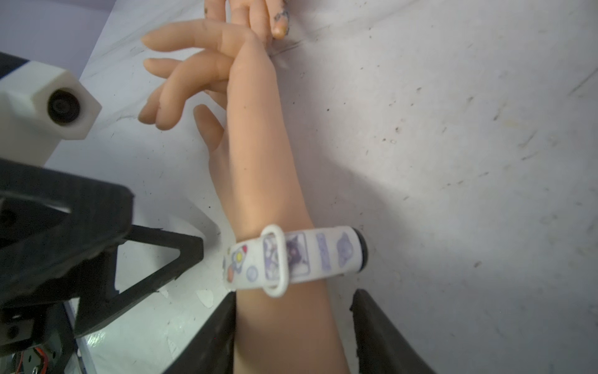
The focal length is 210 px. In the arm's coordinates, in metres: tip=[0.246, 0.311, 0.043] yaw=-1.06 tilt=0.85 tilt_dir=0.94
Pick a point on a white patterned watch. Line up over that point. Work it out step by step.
White patterned watch: pixel (325, 252)
Where the gripper would land: (296, 302)
Gap right in the image ≈ 0.021 m
Gap up in the image ≈ 0.021 m
Image right, in the arm's axes = (cos(yaw), sin(yaw)) = (cos(-1.06), sin(-1.06)) = (0.489, -0.872)
Image up, in the arm's axes = (-sin(yaw), cos(yaw)) = (0.872, 0.489)
Move = gap right * image right + gap up * image up = 0.021 * (0.489, -0.872) + 0.021 * (0.872, 0.489) = (0.029, -0.008) m
Target = tip + move = (0.246, 0.311) + (0.029, -0.008) = (0.275, 0.303) m
Distance to move = sqrt(0.029^2 + (-0.008)^2) = 0.030 m
Lined up already (within 0.02 m)? 0.030 >= 0.02, so no
